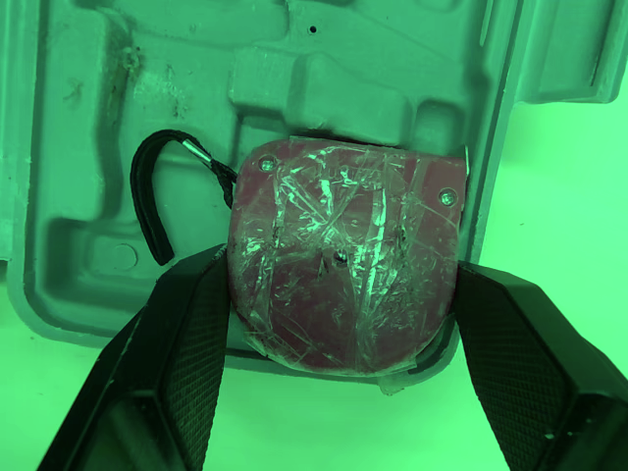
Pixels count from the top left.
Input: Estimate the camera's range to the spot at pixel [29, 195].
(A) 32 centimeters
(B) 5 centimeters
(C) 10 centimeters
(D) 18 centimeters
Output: (C)
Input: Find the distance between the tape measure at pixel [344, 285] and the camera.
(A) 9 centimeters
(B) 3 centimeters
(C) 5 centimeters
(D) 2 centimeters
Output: (A)
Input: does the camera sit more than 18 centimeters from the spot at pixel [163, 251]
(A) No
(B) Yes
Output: (A)
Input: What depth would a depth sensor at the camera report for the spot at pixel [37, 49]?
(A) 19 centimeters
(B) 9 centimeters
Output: (B)
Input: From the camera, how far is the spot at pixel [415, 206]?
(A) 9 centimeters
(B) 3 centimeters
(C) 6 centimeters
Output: (A)
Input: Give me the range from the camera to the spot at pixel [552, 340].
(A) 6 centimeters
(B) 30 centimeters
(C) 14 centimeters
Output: (A)
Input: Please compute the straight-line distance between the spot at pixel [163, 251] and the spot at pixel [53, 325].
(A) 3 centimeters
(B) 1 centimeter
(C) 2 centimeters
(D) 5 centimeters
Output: (A)
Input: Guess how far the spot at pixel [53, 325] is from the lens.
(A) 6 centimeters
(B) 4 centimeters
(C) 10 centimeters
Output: (C)
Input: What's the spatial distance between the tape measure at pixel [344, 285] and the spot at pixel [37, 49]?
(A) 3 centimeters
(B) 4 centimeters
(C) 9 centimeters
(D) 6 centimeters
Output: (C)
